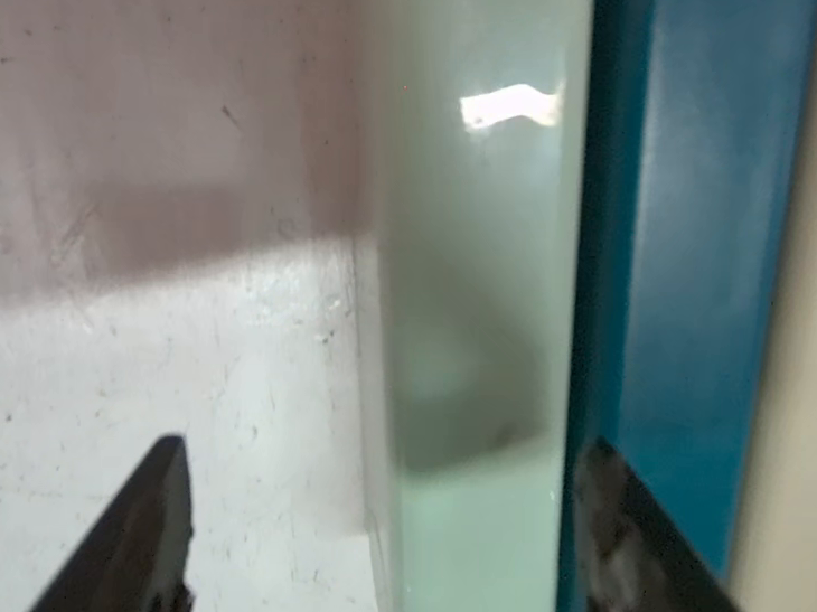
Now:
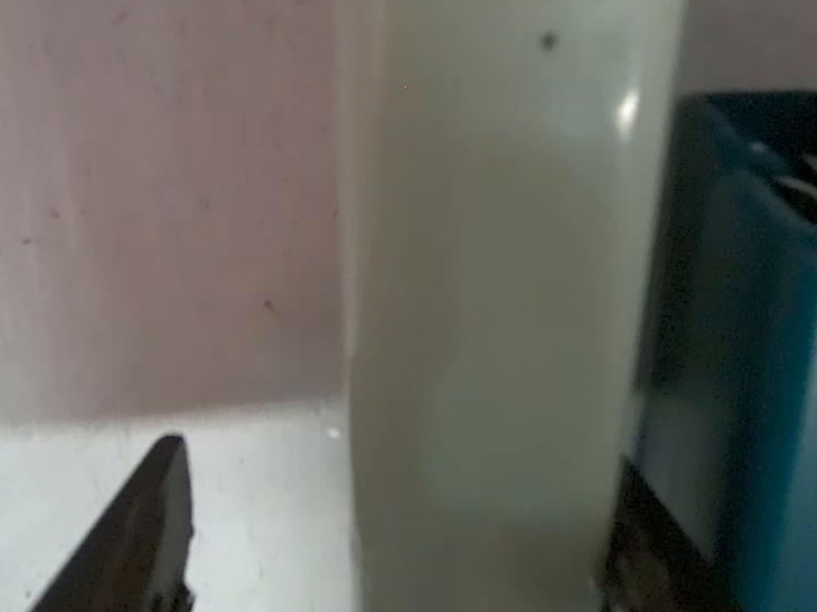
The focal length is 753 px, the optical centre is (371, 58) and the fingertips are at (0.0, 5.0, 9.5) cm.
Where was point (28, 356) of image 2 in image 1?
[9, 173]
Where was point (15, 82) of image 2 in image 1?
out of view
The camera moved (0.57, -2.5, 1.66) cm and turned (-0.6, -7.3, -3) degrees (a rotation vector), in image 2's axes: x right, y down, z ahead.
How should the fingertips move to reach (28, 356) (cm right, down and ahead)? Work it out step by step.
Match in image 1: (9, 173)
Lens distortion: small
Corrected for the turn = (9, 173) rotated by (0.6, 7.3, 3) degrees = (116, 144)
Parallax in y = 144 − 356 = -212 px
Pixels from centre = 144 − 58 = 86 px
Depth = (focal length × move down − pixels from centre × move ahead) ÷ parallax = (753 × (-2.5) − 86 × 1.66) ÷ (-212) = (-1882.5 − 142.76) ÷ (-212) = -2025.26 ÷ (-212) = 9.6 cm
Right of the camera ≈ -4.4 cm
Down from the camera ≈ 3.5 cm
Offset = (right, down, depth) − fingertips = (-4.4, 3.5, 9.6) − (0.0, 5.0, 9.5) = (-4.4, -1.5, 0.1) cm
Between the fingers? maybe
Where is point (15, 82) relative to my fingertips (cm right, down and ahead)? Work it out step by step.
Match in image 1: out of view, so can't triangulate
Depth by eye ≈ 9.0 cm
Right of the camera = (x − centre x) × depth ÷ focal length = (15 − 371) × 9.0 ÷ 753 = -4.3 cm
Down from the camera = (y − centre y) × depth ÷ focal length = (82 − 58) × 9.0 ÷ 753 = 0.3 cm
Offset = (right, down, depth) − fingertips = (-4.3, 0.3, 9.0) − (0.0, 5.0, 9.5) = (-4.3, -4.7, -0.5) cm
Between the fingers? no
